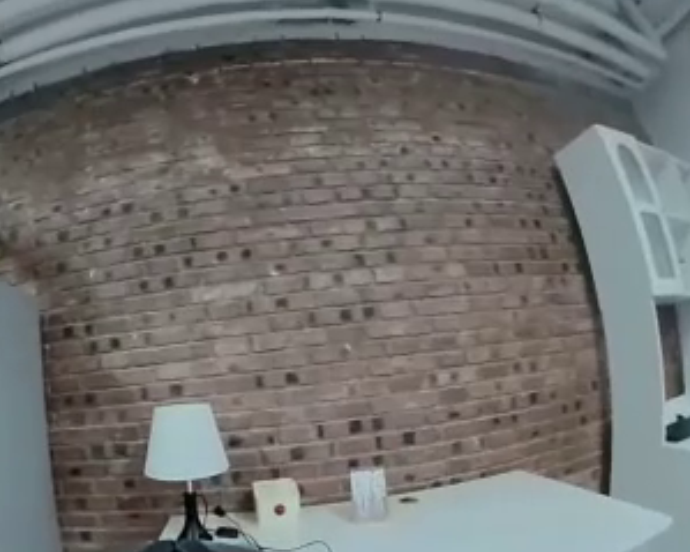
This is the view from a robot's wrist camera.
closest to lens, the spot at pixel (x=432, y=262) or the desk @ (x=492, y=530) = the desk @ (x=492, y=530)
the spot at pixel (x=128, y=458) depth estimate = 75.1cm
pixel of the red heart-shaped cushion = red heart-shaped cushion not visible
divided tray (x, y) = no divided tray in this image
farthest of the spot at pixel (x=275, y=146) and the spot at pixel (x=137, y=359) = the spot at pixel (x=275, y=146)
